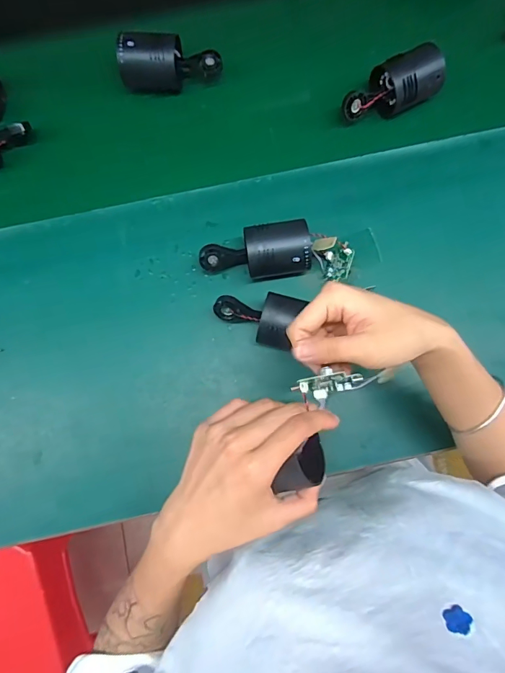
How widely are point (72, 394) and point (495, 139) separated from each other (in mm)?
576

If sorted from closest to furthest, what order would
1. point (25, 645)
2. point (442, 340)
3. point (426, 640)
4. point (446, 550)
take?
point (426, 640)
point (446, 550)
point (442, 340)
point (25, 645)

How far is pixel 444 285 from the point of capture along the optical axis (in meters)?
0.482

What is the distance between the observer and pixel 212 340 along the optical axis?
447 mm

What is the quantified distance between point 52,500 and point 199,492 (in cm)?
22.7

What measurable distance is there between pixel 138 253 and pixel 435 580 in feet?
1.347

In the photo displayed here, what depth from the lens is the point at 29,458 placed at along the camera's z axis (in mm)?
423

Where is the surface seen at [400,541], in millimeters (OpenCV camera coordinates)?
(94, 131, 259)

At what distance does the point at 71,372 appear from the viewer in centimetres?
44.8

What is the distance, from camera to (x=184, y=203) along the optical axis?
47.2cm

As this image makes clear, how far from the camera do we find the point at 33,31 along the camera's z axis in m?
0.926

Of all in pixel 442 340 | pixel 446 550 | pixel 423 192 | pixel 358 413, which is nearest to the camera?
pixel 446 550

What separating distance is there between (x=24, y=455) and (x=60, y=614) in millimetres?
431

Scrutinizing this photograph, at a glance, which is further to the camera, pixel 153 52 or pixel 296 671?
pixel 153 52

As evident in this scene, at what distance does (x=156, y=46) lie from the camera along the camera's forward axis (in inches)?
18.18

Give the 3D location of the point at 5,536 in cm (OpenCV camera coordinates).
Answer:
(-24.4, 19.7, 40.1)

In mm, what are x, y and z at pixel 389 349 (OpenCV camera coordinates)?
(95, 9, 284)

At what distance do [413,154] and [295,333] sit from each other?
1.103 ft

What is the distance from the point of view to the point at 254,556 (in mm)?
299

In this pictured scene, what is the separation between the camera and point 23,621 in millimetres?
660

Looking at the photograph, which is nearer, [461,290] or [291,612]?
[291,612]

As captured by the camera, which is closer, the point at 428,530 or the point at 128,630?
the point at 428,530

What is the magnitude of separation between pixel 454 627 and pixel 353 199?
0.423 meters
